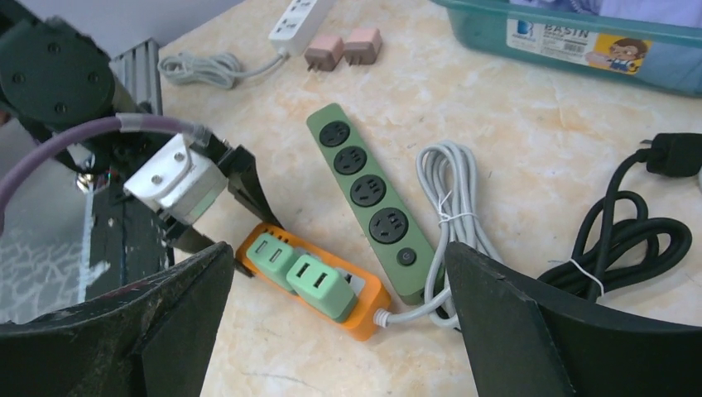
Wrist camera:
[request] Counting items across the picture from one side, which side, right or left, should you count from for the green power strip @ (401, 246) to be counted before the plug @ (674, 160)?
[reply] Left.
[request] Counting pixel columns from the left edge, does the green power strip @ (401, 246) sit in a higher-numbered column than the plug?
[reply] No.
